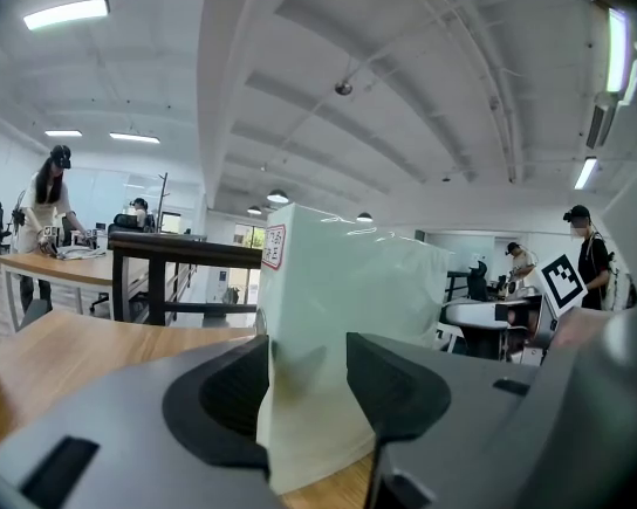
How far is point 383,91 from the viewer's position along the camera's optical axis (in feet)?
7.425

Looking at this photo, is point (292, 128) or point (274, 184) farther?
point (274, 184)

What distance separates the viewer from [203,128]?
4.848ft

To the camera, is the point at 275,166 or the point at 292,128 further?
the point at 275,166

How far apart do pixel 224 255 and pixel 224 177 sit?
6683 mm

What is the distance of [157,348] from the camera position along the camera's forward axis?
32.3 centimetres

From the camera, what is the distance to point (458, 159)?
3.370 m

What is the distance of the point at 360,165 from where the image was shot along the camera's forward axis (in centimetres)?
490.1

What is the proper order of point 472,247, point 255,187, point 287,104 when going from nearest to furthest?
point 287,104
point 472,247
point 255,187

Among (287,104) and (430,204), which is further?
(430,204)

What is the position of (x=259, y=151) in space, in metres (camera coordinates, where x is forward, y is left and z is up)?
(4.317, 1.612, 2.846)

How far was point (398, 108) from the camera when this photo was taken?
256.5cm

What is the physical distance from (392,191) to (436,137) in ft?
11.030

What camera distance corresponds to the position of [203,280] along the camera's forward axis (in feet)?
11.421

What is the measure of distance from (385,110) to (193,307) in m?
4.045

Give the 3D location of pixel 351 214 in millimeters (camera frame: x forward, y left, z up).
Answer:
(7506, -1446, 1711)

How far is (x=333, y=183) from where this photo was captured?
19.835ft

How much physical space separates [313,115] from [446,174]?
4.141m

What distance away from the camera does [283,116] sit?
10.196ft

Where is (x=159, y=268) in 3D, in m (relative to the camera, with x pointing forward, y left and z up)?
(0.487, 0.546, -0.054)

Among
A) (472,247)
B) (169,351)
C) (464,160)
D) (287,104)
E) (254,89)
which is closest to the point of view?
(169,351)

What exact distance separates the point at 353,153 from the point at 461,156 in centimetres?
278.4

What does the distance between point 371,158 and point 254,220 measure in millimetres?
5072
